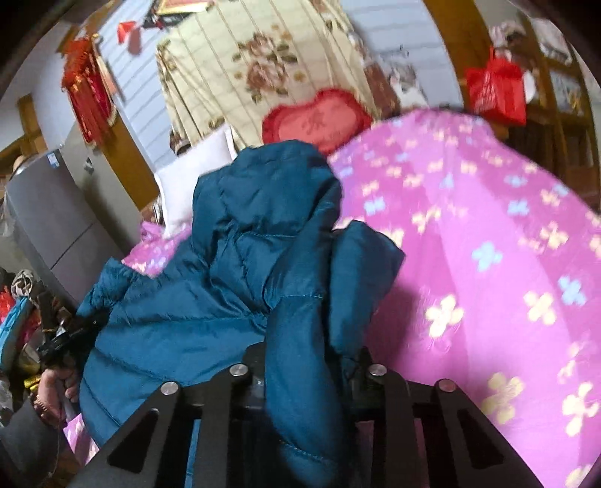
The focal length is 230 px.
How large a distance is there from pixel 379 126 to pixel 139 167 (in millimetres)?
1400

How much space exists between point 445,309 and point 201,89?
115.6cm

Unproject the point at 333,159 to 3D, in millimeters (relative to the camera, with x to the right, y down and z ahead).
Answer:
(101, -345, 686)

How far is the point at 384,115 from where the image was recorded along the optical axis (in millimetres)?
720

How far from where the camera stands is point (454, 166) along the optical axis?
0.333 m

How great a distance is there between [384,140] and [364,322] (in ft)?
2.201

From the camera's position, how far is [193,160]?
81.2cm

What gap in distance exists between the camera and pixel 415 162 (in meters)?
0.415

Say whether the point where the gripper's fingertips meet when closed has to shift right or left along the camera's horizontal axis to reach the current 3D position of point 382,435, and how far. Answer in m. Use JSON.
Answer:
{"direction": "right", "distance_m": 0.022}

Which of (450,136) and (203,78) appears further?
(203,78)

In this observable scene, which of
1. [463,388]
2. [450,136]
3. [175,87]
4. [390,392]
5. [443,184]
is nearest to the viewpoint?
[390,392]

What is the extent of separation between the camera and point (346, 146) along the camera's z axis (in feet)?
2.421

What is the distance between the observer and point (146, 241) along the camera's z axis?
0.905 meters

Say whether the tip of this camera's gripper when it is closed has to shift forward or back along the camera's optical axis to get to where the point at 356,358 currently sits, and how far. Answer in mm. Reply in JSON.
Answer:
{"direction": "back", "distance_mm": 39}

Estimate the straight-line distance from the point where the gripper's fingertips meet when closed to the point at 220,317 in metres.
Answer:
0.081

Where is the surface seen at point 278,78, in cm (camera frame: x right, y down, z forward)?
(-10.0, -79.8, 74.2)

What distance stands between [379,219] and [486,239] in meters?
0.156

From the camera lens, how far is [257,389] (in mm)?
75

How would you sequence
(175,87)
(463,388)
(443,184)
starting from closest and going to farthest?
(463,388) < (443,184) < (175,87)

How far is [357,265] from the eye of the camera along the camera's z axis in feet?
0.375

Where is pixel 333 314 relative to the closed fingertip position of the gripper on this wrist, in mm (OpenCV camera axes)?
(13, -16, -30)

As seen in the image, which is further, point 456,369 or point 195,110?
point 195,110

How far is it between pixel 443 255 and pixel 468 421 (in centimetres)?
20.9

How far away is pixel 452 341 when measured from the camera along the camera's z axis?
0.152 metres

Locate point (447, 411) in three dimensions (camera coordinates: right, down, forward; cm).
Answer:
(4.6, 4.6, 5.2)

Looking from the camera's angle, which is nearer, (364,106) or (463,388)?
(463,388)

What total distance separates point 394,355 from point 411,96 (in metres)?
1.066
